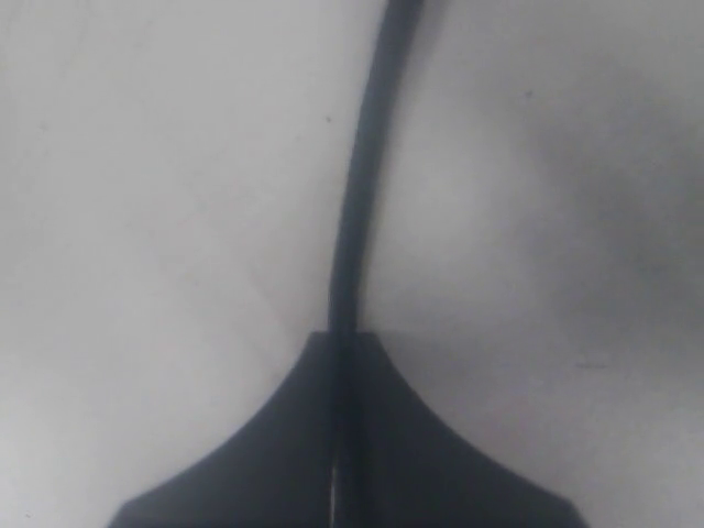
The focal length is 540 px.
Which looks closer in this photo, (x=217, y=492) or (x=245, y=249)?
(x=217, y=492)

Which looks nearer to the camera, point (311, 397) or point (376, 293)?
point (311, 397)

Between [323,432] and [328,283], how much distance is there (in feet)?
0.14

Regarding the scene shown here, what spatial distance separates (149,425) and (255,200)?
0.07m

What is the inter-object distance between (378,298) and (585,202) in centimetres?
4.3

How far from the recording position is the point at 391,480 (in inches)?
2.45

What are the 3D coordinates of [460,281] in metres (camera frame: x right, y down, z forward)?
(0.021, 0.008, 0.104)

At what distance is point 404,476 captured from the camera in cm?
6.3

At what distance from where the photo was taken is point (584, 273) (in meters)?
0.10

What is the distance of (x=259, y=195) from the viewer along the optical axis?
0.11 metres

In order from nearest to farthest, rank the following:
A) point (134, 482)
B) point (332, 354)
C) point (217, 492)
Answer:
1. point (217, 492)
2. point (332, 354)
3. point (134, 482)

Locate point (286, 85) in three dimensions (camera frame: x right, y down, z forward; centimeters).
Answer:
(-1.2, -3.0, 10.6)

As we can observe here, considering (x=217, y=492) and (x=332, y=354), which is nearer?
(x=217, y=492)

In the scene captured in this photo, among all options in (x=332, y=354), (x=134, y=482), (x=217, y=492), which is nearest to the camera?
(x=217, y=492)

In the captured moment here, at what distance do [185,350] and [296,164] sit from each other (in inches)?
2.16

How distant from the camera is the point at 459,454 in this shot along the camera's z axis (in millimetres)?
70

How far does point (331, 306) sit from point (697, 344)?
6.8 centimetres

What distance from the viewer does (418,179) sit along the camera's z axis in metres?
0.10

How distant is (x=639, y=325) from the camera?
96 mm

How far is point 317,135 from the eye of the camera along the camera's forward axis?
107 mm

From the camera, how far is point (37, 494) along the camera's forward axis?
0.17 metres

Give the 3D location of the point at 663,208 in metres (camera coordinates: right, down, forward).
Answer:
(0.052, -0.005, 0.091)
